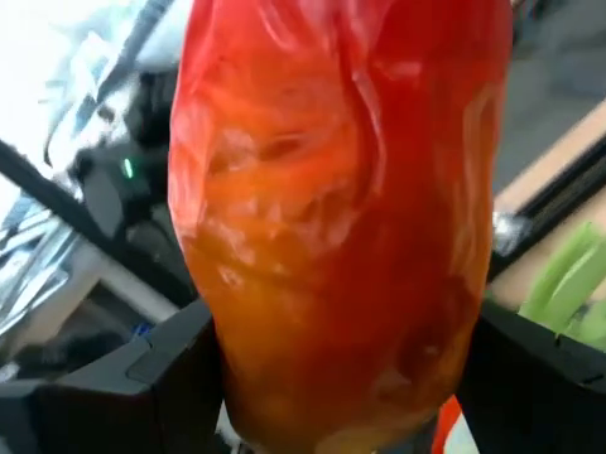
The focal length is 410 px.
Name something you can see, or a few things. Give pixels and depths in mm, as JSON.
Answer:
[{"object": "red-yellow mango", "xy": [335, 215], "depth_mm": 65}]

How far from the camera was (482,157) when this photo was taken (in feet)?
0.233

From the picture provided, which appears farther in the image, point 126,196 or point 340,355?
point 126,196

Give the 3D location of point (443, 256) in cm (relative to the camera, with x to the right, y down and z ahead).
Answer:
(2.4, 0.5, 7.0)

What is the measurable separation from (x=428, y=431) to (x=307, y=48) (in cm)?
53.7

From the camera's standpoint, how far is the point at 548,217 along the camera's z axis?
591mm

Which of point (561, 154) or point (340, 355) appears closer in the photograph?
point (340, 355)

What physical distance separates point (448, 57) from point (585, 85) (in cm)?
306.9

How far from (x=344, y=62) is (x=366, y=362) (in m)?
0.051

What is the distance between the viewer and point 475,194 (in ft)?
0.233

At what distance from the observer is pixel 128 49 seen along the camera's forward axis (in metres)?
3.623

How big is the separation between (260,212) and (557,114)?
2988 millimetres

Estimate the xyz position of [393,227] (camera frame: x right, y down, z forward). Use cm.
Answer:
(1.4, 0.0, 6.6)

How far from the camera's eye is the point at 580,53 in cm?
281.4

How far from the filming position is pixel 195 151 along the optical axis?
0.240 ft

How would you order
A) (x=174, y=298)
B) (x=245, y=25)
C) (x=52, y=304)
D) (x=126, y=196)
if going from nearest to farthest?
(x=245, y=25) → (x=126, y=196) → (x=174, y=298) → (x=52, y=304)

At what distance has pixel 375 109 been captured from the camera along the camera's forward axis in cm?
6.2

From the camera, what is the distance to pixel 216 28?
0.222ft
